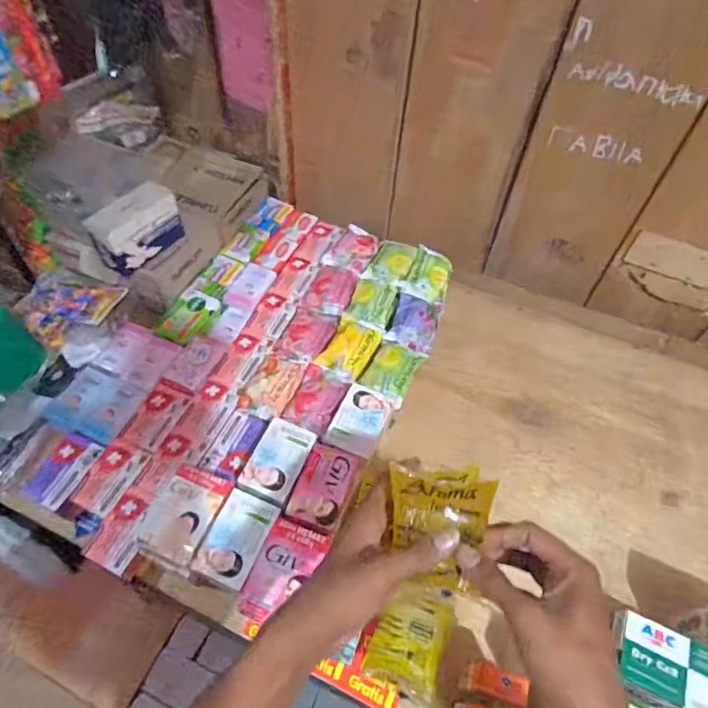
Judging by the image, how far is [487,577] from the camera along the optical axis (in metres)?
0.35

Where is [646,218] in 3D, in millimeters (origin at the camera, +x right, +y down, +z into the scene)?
(420, -194, 727)

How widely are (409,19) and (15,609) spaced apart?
4.919 ft

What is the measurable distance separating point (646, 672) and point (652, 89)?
0.64 m

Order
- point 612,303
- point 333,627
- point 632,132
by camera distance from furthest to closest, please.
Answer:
point 612,303, point 632,132, point 333,627

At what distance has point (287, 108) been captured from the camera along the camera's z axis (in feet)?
2.76

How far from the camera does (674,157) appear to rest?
2.161ft

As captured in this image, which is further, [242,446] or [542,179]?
[542,179]

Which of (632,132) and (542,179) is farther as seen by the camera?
(542,179)

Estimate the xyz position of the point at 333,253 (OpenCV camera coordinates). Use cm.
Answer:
(-3.4, -16.6, 83.6)

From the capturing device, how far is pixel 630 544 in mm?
630

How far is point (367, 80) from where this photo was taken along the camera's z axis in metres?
0.77

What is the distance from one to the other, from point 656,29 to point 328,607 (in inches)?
27.34

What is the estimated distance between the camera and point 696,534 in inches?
24.89

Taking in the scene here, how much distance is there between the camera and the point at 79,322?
73.3 cm

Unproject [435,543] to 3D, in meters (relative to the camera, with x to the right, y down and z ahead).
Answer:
(0.056, 0.130, 0.348)

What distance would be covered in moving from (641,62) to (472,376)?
0.45m

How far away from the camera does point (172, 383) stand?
0.68 m

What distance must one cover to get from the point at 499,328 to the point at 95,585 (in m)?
1.21

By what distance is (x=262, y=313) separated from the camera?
2.498ft

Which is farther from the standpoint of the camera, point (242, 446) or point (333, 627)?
point (242, 446)

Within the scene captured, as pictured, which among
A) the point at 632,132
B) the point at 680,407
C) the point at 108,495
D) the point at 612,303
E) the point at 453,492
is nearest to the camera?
the point at 453,492

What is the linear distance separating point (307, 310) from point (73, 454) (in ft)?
1.19
